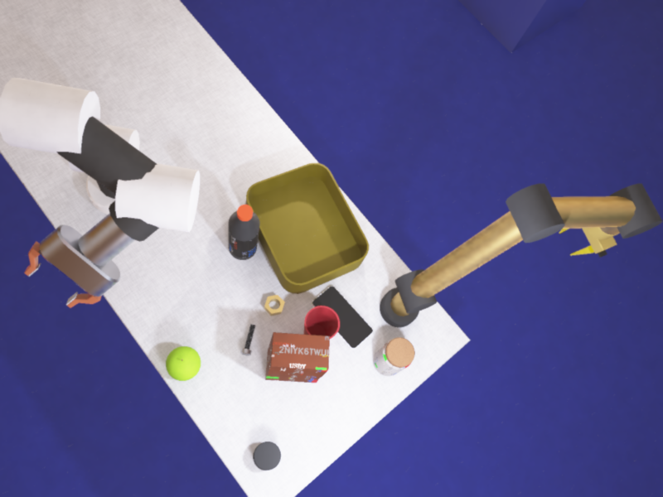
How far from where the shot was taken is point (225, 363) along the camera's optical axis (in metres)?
1.20

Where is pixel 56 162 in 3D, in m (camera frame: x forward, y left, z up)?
(1.297, 0.616, 0.192)

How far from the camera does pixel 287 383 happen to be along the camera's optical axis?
3.955ft

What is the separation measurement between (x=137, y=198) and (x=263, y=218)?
481 mm

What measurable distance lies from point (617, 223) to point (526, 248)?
1.27m

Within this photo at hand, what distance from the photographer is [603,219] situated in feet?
3.02

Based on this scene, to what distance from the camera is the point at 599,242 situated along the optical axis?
3.526ft

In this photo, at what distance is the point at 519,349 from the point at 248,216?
1291 millimetres

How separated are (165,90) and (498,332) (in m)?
1.36

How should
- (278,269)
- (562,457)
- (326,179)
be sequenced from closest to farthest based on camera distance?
(278,269) → (326,179) → (562,457)

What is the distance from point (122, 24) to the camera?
145.9 centimetres

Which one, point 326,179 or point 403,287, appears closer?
point 403,287

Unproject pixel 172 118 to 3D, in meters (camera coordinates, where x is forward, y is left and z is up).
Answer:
(1.386, 0.380, 0.313)

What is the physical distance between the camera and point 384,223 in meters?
2.12

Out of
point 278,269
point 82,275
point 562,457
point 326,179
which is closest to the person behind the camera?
point 82,275

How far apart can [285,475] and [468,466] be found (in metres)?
0.92

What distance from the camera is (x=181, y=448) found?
1.73 meters

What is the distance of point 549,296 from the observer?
6.959 feet

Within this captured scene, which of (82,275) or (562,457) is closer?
(82,275)

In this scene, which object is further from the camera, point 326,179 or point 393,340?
point 326,179

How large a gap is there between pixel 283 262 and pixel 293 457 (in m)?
0.41

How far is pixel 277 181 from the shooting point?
1.33 meters

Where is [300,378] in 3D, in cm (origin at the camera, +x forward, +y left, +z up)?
(116.9, 6.3, -26.4)
